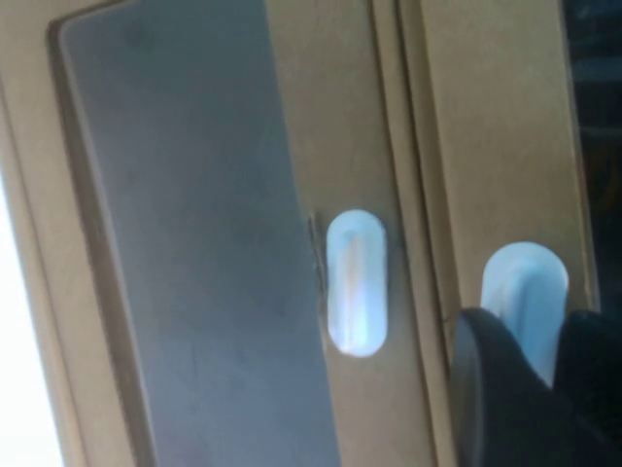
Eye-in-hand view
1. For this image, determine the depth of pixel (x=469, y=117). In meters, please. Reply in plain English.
Maybe 0.120 m.
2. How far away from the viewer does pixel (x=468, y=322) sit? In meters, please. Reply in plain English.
It's roughly 0.112 m from the lens.
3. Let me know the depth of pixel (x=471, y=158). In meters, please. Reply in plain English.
0.121 m, roughly.
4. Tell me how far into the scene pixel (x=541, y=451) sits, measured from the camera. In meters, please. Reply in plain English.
About 0.066 m from the camera.
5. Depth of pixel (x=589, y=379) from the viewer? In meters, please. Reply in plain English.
Maybe 0.102 m.
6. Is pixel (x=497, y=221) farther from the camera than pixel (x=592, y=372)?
yes
